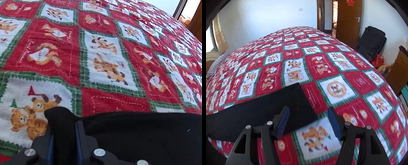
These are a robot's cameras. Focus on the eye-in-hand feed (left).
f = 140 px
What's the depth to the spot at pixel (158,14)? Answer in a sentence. The photo places the spot at pixel (158,14) at a depth of 917 millimetres.
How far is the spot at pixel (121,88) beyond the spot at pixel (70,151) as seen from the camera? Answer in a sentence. The front-to-back separation from the spot at pixel (70,151) back to the spot at pixel (121,88) is 97 millimetres.
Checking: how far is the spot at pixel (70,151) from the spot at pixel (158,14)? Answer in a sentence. A string stretched from the spot at pixel (70,151) to the spot at pixel (158,14) would measure 1098 millimetres.
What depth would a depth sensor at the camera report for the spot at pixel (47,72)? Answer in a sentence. The z-distance from the camera to the spot at pixel (47,72) is 153 millimetres.
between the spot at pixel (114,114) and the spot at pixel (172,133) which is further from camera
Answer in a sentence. Of the two, the spot at pixel (114,114) and the spot at pixel (172,133), the farther is the spot at pixel (172,133).
